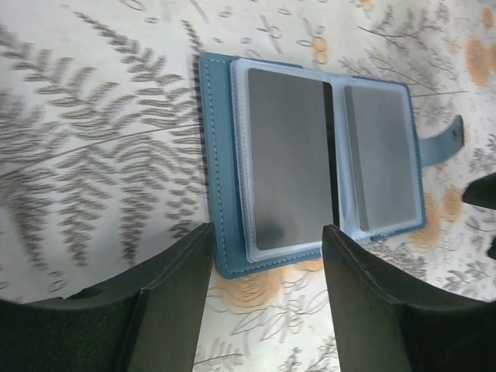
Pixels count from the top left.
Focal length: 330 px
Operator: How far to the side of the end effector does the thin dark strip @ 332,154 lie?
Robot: right: 1.3 inches
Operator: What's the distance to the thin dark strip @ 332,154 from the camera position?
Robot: 7.2 inches
